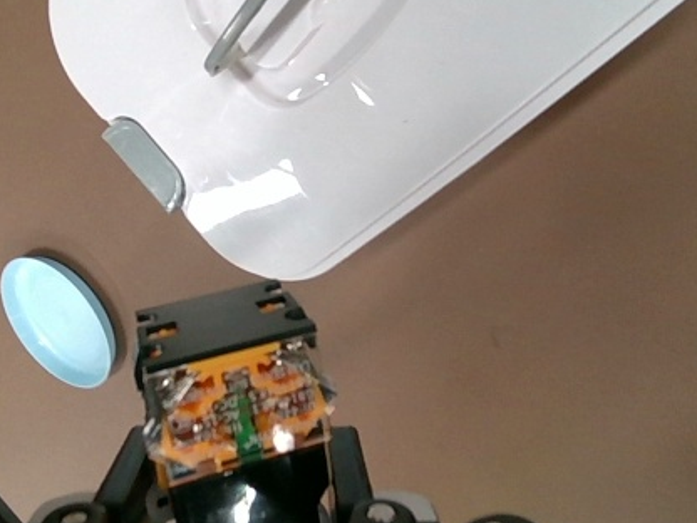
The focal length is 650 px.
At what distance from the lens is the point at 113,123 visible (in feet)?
1.24

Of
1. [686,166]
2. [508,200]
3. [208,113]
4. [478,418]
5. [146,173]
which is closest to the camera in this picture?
[208,113]

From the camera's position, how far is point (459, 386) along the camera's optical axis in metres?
0.57

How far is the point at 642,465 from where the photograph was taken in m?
0.52

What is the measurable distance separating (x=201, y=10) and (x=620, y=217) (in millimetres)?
296

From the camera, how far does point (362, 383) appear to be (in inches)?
24.17

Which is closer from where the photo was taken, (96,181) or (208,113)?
(208,113)

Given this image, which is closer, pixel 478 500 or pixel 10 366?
pixel 478 500

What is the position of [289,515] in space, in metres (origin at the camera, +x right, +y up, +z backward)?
(-0.011, -0.047, -0.123)

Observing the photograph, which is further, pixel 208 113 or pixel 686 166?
pixel 686 166

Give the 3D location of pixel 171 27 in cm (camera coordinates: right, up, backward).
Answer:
(-9.5, 12.5, -33.3)

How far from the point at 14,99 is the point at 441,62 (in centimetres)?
54.1

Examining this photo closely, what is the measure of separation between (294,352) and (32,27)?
59.9 cm

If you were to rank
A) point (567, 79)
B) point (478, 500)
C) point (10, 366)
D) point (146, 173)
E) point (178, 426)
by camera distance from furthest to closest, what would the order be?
point (10, 366) > point (478, 500) > point (146, 173) > point (567, 79) > point (178, 426)

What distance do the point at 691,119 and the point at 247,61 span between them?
0.26 m

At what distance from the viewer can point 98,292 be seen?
73.5 cm

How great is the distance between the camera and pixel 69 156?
64.8 cm

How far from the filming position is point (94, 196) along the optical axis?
25.98 inches

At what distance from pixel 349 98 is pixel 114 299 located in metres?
0.51

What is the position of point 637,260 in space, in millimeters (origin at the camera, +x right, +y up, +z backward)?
(190, 1, -449)

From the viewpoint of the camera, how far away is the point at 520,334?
1.689 ft

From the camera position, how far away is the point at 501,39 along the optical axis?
0.879ft

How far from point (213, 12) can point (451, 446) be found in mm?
436
